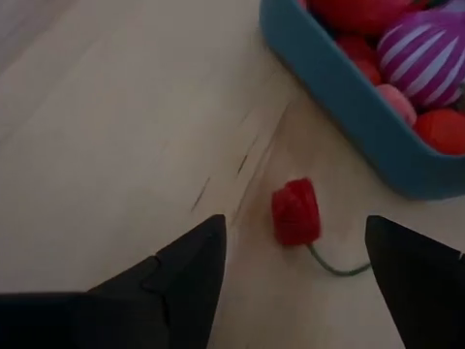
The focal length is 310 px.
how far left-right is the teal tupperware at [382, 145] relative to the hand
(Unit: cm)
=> Right 3.8 centimetres.
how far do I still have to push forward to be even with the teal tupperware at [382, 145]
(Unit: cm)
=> About 3.4 centimetres.
